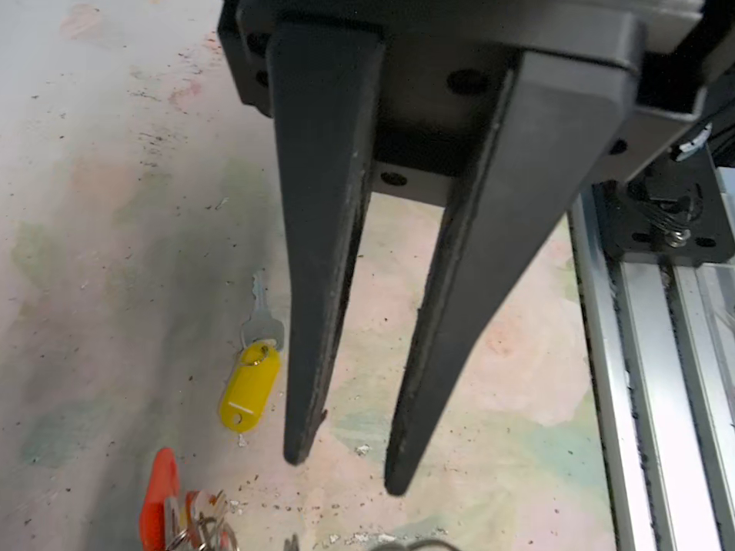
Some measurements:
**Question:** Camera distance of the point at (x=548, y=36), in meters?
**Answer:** Roughly 0.090 m from the viewpoint.

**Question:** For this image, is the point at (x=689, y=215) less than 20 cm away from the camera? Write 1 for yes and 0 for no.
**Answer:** 0

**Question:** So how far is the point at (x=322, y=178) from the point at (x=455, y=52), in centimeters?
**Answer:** Around 3.0 cm, point to point.

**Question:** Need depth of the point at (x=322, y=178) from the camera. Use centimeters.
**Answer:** Close to 8.9 cm.

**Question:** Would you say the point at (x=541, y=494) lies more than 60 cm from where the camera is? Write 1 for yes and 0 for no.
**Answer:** 0

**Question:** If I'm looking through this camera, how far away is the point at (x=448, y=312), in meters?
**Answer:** 0.095 m or so.

